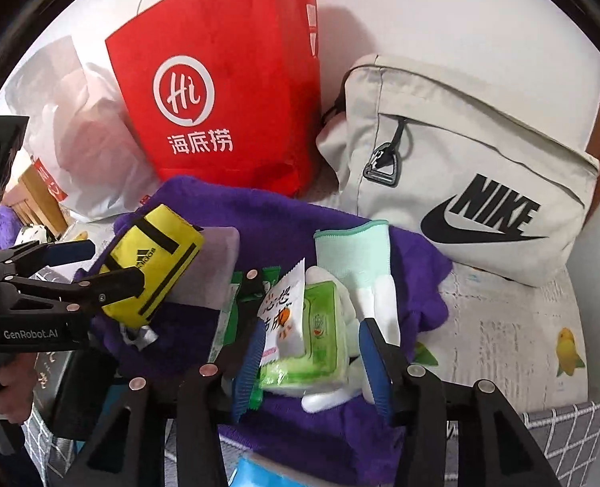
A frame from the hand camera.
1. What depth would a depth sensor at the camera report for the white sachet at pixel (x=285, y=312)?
~14.1 centimetres
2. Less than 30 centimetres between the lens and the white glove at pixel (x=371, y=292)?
yes
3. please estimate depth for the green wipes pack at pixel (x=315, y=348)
~14.0 centimetres
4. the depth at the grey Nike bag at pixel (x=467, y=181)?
~16.7 centimetres
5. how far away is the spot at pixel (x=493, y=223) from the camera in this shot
~17.0 centimetres
